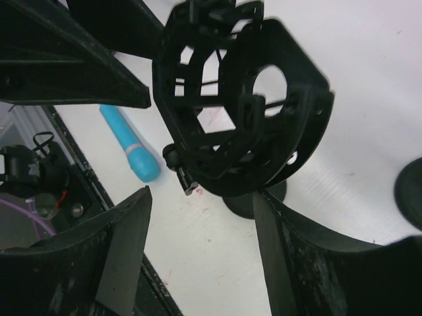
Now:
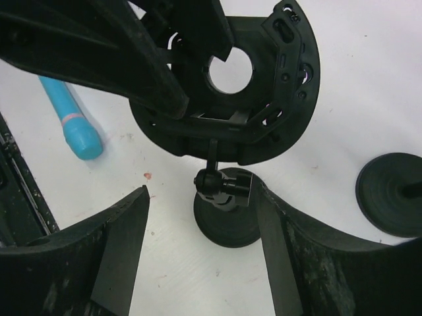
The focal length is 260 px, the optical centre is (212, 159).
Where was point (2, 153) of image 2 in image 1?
[84, 178]
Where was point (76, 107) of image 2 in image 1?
[135, 139]
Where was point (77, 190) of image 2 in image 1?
hidden
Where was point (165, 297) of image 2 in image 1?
[225, 293]
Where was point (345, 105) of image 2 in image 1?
[379, 109]
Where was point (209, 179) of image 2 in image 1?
moved
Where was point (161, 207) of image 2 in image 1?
[214, 218]
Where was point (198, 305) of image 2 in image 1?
[253, 300]
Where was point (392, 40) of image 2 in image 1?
out of view
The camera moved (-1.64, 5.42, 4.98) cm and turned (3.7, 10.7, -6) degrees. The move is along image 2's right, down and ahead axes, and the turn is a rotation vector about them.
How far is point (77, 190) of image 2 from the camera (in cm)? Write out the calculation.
Match in image 1: hidden, so can't triangulate
Estimated depth: about 40.7 cm
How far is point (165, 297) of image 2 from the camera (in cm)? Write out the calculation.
Match in image 1: (225, 293)
Lens distortion: small
Corrected for the turn = (225, 293) rotated by (-3.7, -10.7, 6) degrees = (160, 315)
Shift in y = 315 - 297 = 18 px
Pixels from centre = 315 - 159 = 156 px
Depth = (focal length * move down - pixels from centre * move ahead) / shift = (260 * 5.42 - 156 * 4.98) / 18 = (1409.2 - 776.88) / 18 = 632.32 / 18 = 35.1 cm
